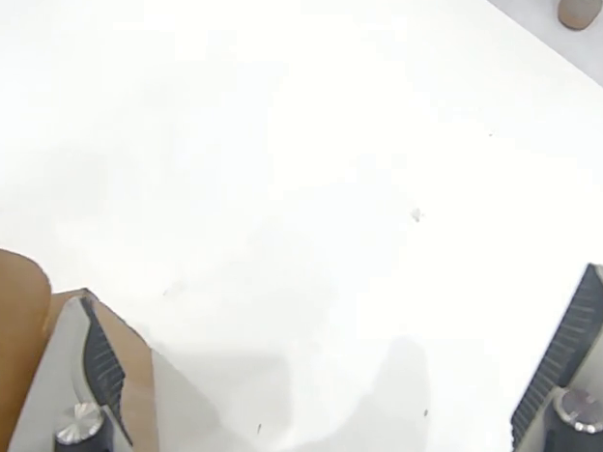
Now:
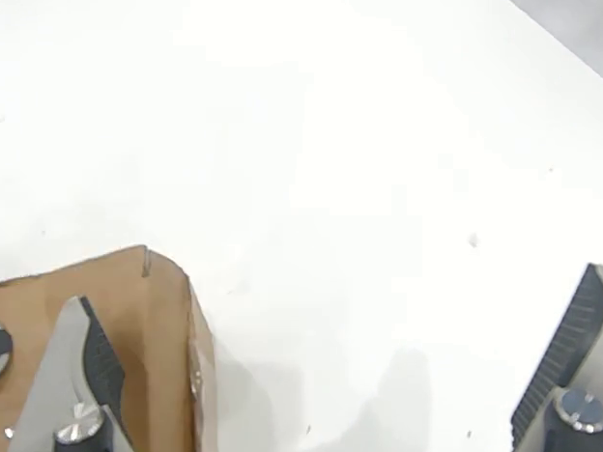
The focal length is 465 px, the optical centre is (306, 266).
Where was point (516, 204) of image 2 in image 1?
[462, 174]
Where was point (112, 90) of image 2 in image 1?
[24, 88]
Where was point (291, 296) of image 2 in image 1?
[235, 293]
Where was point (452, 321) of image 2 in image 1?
[406, 301]
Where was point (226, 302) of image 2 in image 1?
[166, 306]
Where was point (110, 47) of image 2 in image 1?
[19, 42]
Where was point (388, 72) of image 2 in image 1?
[322, 47]
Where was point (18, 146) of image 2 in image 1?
out of view
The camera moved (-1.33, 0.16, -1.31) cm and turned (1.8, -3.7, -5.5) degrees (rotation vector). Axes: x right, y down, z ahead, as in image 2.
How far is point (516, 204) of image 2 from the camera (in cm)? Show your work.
In image 1: (462, 174)
Lens distortion: small
Corrected for the turn = (462, 174) rotated by (-1.8, 3.7, 5.5) degrees = (503, 204)
Disparity in x = 503 − 516 = -13 px
Pixels from centre = 503 − 306 = 197 px
Depth = (focal length × move right − pixels from centre × move ahead) / disparity = (465 × (-1.33) − 197 × (-1.31)) / (-13) = (-618.45 − (-258.07)) / (-13) = -360.38 / (-13) = 27.7 cm
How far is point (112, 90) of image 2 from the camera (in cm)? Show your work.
In image 1: (24, 88)
Lens distortion: too large to triangulate
Estimated depth ≈ 27.7 cm
